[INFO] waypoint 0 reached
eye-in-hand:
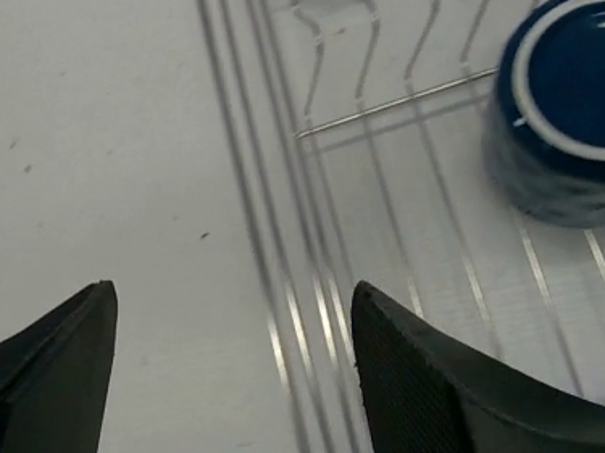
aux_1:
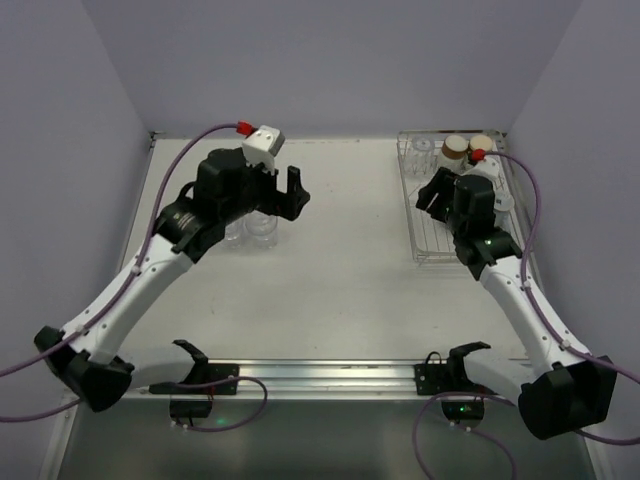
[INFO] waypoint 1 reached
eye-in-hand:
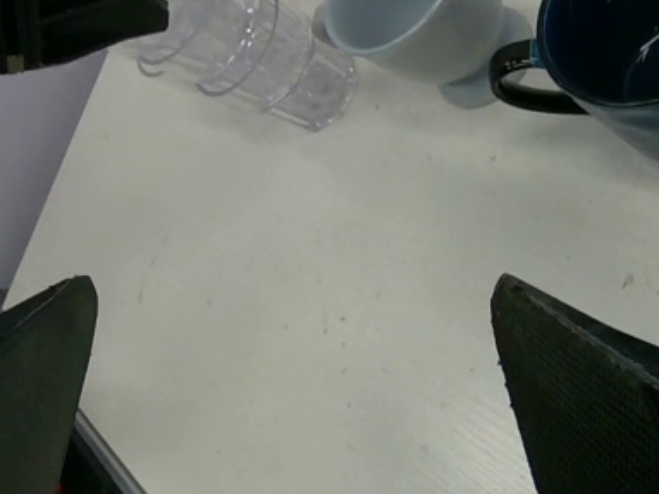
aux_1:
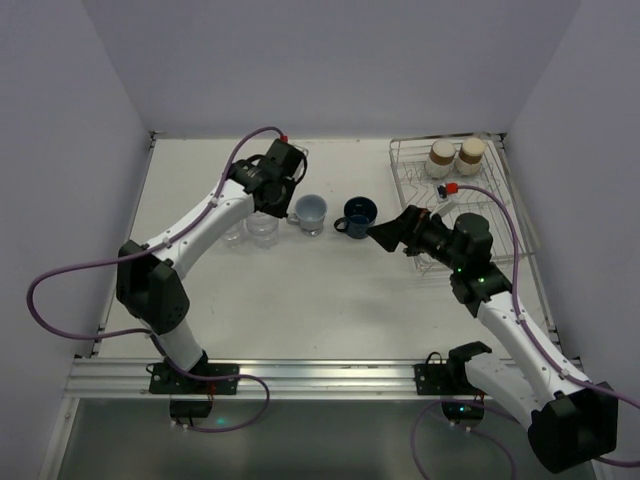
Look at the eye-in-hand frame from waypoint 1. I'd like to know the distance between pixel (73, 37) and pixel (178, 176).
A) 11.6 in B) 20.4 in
A)

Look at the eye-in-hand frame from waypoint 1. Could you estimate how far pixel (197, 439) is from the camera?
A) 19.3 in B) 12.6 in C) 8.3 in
A)

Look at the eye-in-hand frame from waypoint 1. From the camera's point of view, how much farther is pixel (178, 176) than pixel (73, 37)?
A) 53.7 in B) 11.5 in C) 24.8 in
B)

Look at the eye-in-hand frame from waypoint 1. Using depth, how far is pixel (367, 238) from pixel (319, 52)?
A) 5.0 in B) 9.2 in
A)

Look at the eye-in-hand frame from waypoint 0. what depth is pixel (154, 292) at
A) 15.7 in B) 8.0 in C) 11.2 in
A)

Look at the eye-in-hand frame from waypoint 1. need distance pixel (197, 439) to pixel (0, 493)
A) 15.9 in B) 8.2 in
A)

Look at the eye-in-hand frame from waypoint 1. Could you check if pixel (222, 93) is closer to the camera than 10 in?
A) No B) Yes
A)

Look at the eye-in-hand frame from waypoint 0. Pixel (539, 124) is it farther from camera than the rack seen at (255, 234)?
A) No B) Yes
A)

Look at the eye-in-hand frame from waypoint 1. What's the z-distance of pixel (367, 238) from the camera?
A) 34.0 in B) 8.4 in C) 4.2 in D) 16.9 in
D)

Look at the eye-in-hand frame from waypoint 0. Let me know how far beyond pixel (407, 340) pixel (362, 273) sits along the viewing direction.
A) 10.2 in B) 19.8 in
A)

